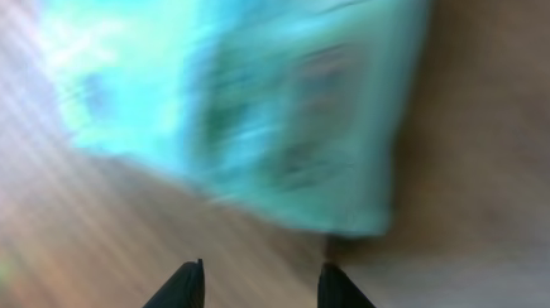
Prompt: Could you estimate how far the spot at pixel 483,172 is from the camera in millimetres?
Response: Around 84 mm

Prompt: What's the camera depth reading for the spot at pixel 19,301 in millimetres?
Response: Around 166 mm

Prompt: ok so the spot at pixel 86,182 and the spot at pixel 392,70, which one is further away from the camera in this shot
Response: The spot at pixel 86,182

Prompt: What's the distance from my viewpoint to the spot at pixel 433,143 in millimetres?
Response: Around 86 mm

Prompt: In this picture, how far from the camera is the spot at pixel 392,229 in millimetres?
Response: Around 95 mm

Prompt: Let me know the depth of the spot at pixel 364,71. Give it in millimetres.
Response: Around 80 mm

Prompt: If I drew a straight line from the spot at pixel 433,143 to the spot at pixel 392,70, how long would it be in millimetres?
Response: Around 19 mm

